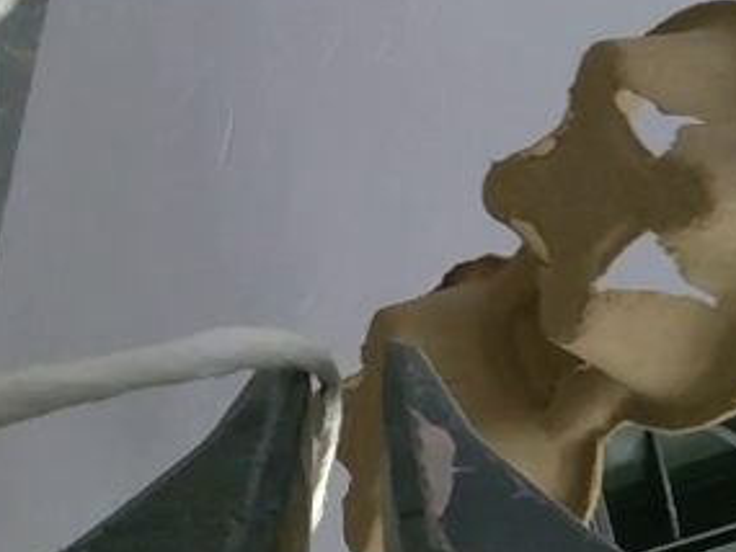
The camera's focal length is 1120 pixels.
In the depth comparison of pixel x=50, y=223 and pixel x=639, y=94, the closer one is pixel x=639, y=94.
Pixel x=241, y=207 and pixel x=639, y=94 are 69.2 cm apart.
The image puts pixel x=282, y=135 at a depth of 95.0 cm.
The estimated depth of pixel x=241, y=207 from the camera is 94.5 cm.
